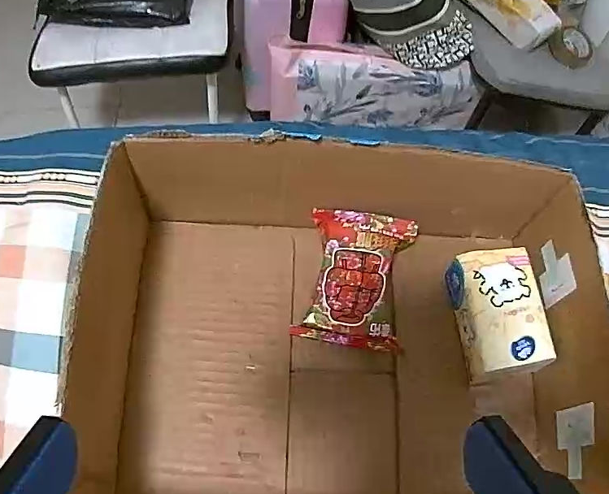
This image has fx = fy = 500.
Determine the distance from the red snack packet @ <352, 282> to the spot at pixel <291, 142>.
approximately 11.8 centimeters
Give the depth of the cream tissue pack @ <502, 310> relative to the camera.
approximately 35.2 centimeters
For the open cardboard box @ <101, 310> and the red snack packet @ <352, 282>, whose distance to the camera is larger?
the red snack packet
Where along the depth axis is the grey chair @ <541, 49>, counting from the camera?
approximately 105.4 centimeters
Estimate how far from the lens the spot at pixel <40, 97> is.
approximately 142.2 centimeters
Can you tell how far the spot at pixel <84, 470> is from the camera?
approximately 25.4 centimeters
